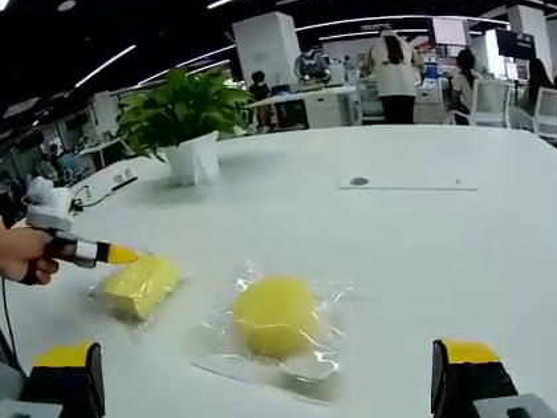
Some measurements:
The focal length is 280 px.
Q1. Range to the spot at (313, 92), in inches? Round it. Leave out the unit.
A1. 120

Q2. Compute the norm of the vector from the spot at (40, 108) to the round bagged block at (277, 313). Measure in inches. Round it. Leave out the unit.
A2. 271

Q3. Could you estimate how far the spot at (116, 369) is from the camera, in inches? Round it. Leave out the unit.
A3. 9

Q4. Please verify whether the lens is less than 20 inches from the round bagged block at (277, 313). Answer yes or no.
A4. yes

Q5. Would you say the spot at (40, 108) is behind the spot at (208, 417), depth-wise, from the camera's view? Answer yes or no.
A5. yes

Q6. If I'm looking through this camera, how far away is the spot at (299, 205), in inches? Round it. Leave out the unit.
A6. 21

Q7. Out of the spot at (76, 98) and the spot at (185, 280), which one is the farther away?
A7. spot at (76, 98)

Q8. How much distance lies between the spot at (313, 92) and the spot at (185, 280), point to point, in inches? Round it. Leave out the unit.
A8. 122

